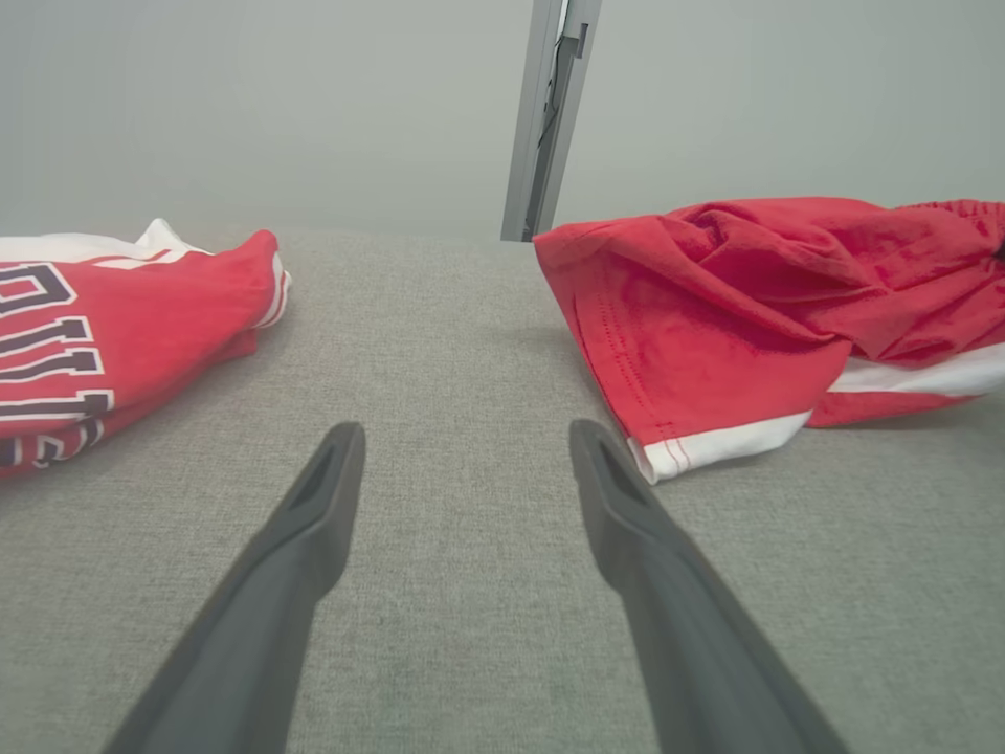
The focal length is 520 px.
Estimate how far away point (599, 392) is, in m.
0.258
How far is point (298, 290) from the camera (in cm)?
31.4
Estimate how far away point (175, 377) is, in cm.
20.8
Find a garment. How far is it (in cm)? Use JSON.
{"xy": [772, 315], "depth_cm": 24.1}
